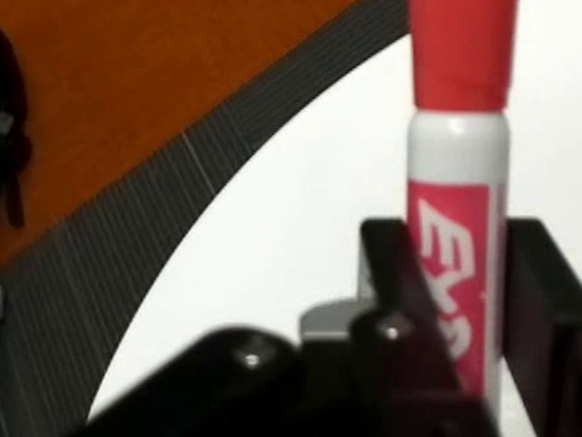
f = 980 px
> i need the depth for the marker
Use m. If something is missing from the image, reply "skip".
0.153
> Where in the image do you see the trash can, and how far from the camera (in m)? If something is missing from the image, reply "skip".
skip
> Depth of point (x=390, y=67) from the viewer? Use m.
0.496
